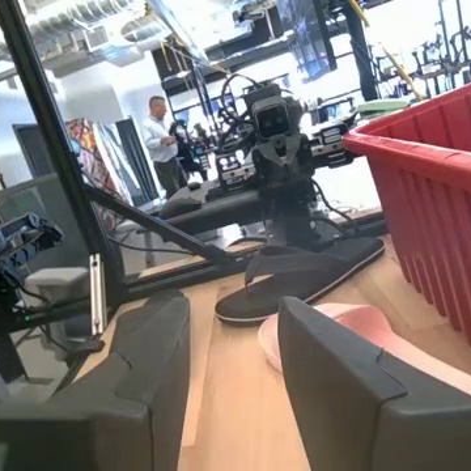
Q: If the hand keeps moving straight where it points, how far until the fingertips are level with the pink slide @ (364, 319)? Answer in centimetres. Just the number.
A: 25.0
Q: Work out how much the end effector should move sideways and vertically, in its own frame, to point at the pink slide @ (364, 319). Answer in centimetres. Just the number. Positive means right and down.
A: (14.3, 15.6)
